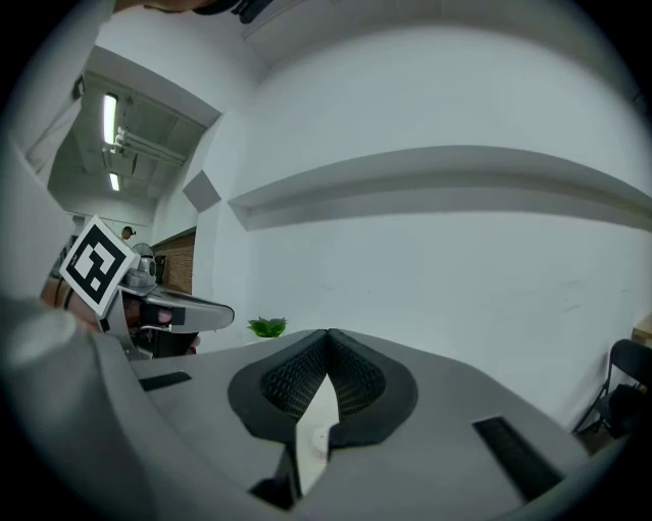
**Question:** If you measured straight from the point at column 345, row 353 to the point at column 443, row 138 with a ruler, what would you get? Reply in plain English.
**Answer:** ~60 centimeters

**Question:** If you measured straight from the point at column 184, row 262 to the point at column 460, row 352 with a ruler, what would you get? Reply in plain English.
**Answer:** ~271 centimeters

**Question:** If you measured straight from the point at column 189, row 208 to the point at column 258, row 164 with a ruler, what would you get? Reply in plain English.
**Answer:** ~131 centimeters

**Question:** Need the farther of the point at column 345, row 353 and the point at column 240, row 188 from the camera. Reply in plain English.
**Answer:** The point at column 240, row 188 sits farther back.

**Question:** The point at column 189, row 208 — depth? Reply in plain English.
**Answer:** Roughly 132 centimeters.

**Question:** How far into the scene is the point at column 460, row 352, counting from the camera? Reply in plain English.
**Answer:** Its depth is about 39 centimeters.

**Question:** How much farther from the viewer is the point at column 184, row 262 than the point at column 258, row 164? Reply in plain English.
**Answer:** I'd say 96 centimeters.

**Question:** Estimate the distance between the camera and the point at column 443, row 138. Reply in plain English.
**Answer:** Somewhere near 32 centimeters.

